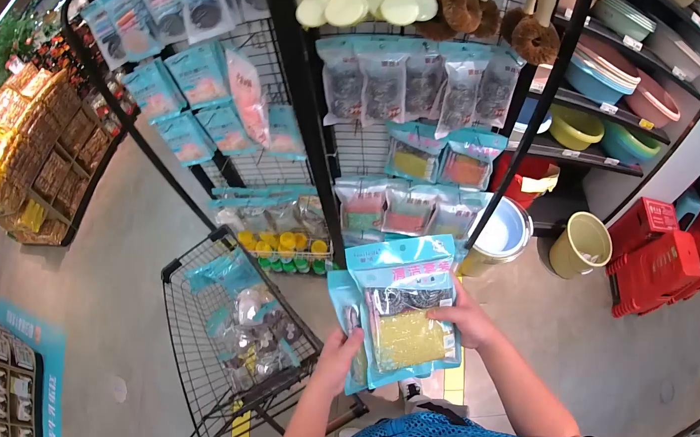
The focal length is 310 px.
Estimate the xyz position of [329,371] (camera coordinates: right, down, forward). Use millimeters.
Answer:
(-32, 226, 410)

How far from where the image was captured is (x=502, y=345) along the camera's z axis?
0.374 meters

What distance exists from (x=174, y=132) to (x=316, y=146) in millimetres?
406

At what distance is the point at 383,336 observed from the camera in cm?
41.0

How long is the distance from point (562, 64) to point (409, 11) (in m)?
0.305

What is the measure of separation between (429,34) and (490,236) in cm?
113.7

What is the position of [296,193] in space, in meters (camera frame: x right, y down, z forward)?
(-0.185, -0.089, 1.044)

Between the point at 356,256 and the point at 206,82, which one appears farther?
the point at 206,82

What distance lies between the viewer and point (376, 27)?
546 mm

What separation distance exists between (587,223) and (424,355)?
1.547 meters

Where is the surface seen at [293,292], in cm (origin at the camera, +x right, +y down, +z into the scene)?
(-30.6, 39.5, 159.2)

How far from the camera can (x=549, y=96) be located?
0.469m

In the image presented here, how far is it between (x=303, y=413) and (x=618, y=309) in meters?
2.003

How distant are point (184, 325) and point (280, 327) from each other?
0.357 m

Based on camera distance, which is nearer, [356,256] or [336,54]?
[356,256]

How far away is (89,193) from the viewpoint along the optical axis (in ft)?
7.559

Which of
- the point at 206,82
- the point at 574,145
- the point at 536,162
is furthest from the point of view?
the point at 536,162

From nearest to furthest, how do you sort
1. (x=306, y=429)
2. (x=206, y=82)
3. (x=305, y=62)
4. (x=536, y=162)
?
(x=306, y=429), (x=305, y=62), (x=206, y=82), (x=536, y=162)

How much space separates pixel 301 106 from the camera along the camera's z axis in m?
0.587

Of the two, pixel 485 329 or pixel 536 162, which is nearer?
pixel 485 329

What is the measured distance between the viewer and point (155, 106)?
24.72 inches

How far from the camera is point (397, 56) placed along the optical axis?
1.733 feet

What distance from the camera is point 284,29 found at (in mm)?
427
